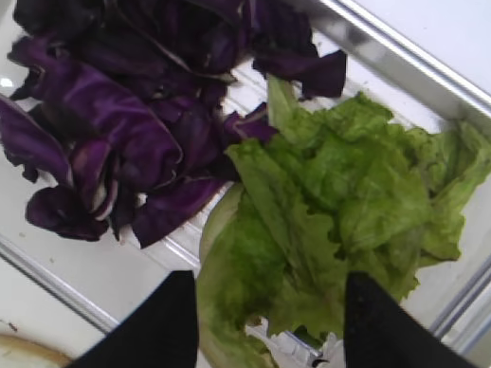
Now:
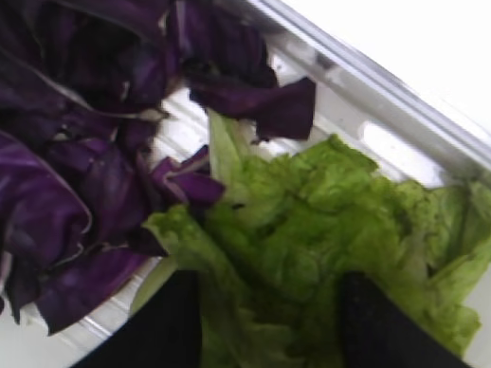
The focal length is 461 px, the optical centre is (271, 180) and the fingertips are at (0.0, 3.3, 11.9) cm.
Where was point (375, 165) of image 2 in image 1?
[391, 114]
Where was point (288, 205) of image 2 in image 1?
[326, 141]
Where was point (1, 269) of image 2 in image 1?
[111, 194]
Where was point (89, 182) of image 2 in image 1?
[180, 128]
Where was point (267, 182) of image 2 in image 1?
[310, 127]
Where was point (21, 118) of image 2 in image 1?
[130, 80]
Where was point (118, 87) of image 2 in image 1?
[203, 58]
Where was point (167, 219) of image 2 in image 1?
[243, 146]
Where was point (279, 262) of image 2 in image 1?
[318, 180]
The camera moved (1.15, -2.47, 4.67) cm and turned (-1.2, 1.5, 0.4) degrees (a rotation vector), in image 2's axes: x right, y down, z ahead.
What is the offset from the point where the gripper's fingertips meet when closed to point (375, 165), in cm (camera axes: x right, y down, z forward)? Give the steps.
Same point in image 1: (391, 114)
Lens distortion: small
Without the rotation = (391, 114) rotated by (1.2, -1.5, -0.4) degrees = (378, 104)
Shift in y = 104 − 165 = -61 px
Pixels from centre = 104 − 180 = -76 px
Depth = (focal length × move down − pixels from centre × move ahead) ÷ shift = (461 × (-2.47) − (-76) × 4.67) ÷ (-61) = (-1138.67 − (-354.92)) ÷ (-61) = -783.75 ÷ (-61) = 12.8 cm
Right of the camera = (x − centre x) × depth ÷ focal length = (375 − 271) × 12.8 ÷ 461 = 2.9 cm
Down from the camera = (y − centre y) × depth ÷ focal length = (165 − 180) × 12.8 ÷ 461 = -0.4 cm
From the fingertips = (right, down, depth) − fingertips = (2.9, -0.4, 12.8) − (0.0, 3.3, 11.9) = (2.9, -3.7, 0.9) cm
If I closed now, would that point be between the fingertips? no
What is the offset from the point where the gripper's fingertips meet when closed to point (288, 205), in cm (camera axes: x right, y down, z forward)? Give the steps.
Same point in image 1: (326, 141)
Lens distortion: small
Without the rotation = (326, 141) rotated by (1.2, -1.5, -0.4) degrees = (314, 131)
Shift in y = 131 − 205 = -74 px
Pixels from centre = 131 − 180 = -49 px
Depth = (focal length × move down − pixels from centre × move ahead) ÷ shift = (461 × (-2.47) − (-49) × 4.67) ÷ (-74) = (-1138.67 − (-228.83)) ÷ (-74) = -909.84 ÷ (-74) = 12.3 cm
Right of the camera = (x − centre x) × depth ÷ focal length = (288 − 271) × 12.3 ÷ 461 = 0.5 cm
Down from the camera = (y − centre y) × depth ÷ focal length = (205 − 180) × 12.3 ÷ 461 = 0.7 cm
From the fingertips = (right, down, depth) − fingertips = (0.5, 0.7, 12.3) − (0.0, 3.3, 11.9) = (0.5, -2.6, 0.4) cm
If I closed now, would that point be between the fingertips? no
